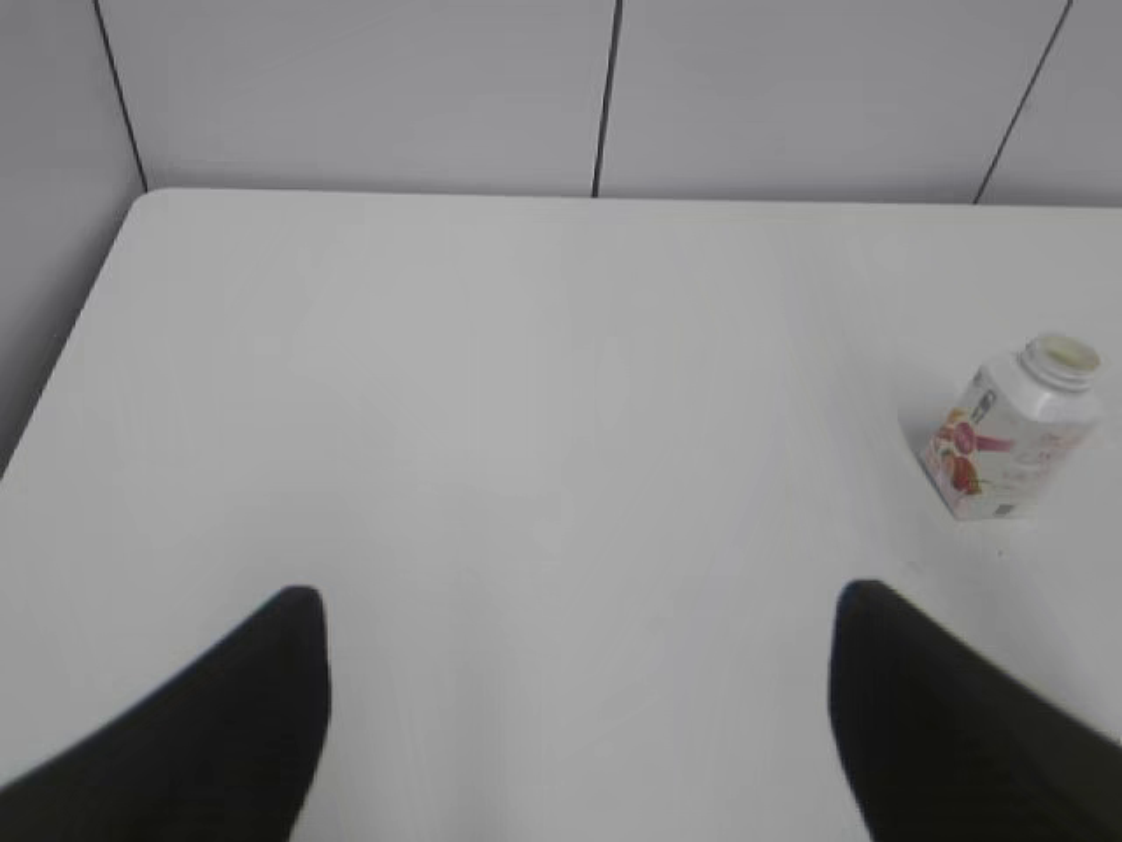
Compute the real length of the bottle at (x=1026, y=407). Measure in centimetres. Tell me briefly. Somewhere around 12.5 centimetres.
